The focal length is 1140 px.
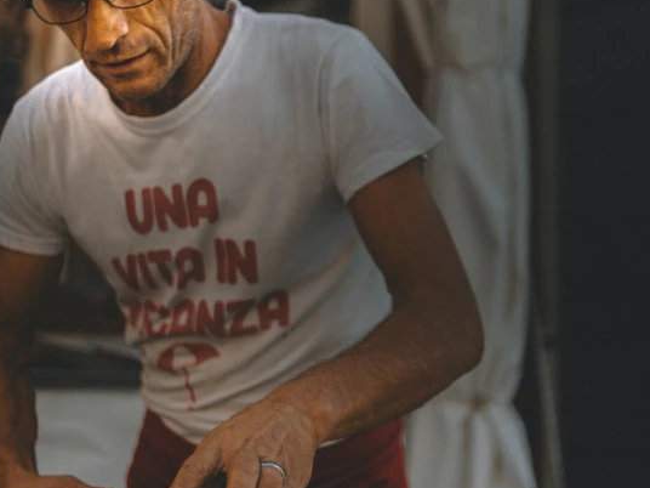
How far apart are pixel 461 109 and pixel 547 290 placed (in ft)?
2.86

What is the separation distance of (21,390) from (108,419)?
0.61 meters

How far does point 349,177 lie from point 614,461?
2.85 metres

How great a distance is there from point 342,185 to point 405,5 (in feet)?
4.28

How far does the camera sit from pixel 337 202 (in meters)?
1.82

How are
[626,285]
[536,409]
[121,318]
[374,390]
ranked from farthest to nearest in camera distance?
[626,285], [536,409], [121,318], [374,390]

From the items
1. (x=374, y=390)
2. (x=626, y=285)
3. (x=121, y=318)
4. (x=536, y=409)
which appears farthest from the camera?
(x=626, y=285)

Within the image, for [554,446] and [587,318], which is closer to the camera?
[554,446]

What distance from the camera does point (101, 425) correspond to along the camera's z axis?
2599mm

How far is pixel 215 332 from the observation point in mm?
1853

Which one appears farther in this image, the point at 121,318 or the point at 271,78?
the point at 121,318

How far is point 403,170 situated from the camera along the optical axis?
67.2 inches

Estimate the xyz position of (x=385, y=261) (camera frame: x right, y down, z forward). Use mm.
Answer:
(90, 26, 1710)

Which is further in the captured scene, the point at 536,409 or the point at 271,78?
the point at 536,409

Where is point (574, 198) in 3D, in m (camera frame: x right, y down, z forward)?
(0.98, -0.18, 4.44)

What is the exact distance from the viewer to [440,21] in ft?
9.45

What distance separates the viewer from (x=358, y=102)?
1730 mm

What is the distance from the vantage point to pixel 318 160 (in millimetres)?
1778

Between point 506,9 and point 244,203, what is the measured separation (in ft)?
4.52

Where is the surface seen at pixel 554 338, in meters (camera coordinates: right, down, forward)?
(0.73, 0.30, 3.63)

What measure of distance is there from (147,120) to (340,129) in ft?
1.01

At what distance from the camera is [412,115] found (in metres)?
1.72

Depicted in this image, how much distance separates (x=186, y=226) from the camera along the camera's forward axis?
180 cm
